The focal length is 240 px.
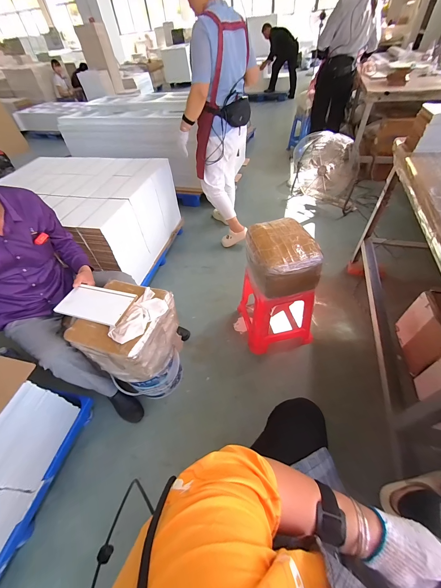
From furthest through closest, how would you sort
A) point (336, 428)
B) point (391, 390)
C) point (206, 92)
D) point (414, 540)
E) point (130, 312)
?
point (206, 92) > point (336, 428) > point (391, 390) > point (130, 312) > point (414, 540)

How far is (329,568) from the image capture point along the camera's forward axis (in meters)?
0.212

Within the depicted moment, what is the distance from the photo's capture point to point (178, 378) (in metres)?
1.280

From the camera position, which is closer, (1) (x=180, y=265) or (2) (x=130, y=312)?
(2) (x=130, y=312)

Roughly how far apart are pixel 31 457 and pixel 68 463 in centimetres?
32.5

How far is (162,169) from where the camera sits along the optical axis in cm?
170.7

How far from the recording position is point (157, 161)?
5.602 ft

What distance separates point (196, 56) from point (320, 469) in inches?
73.96

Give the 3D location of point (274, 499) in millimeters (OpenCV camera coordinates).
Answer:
(64, 242, 277)

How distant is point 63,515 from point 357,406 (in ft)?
4.729

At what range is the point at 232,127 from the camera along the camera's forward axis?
63.55 inches

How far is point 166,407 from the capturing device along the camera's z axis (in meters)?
1.215

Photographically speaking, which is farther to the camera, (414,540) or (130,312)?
(130,312)

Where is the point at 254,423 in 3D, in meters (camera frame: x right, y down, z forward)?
(0.174, 0.661, 1.198)

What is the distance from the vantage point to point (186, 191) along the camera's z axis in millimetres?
2691

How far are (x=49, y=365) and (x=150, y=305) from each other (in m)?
0.441

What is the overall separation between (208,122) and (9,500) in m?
2.081

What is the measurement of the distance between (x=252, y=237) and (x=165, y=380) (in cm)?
79.5

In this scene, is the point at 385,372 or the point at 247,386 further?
the point at 247,386

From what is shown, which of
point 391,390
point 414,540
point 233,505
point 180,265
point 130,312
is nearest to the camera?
point 233,505

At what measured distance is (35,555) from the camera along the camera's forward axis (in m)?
0.914

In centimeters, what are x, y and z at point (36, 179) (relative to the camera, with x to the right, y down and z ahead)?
(-130.3, -81.0, 166.3)

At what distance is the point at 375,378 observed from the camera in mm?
1205
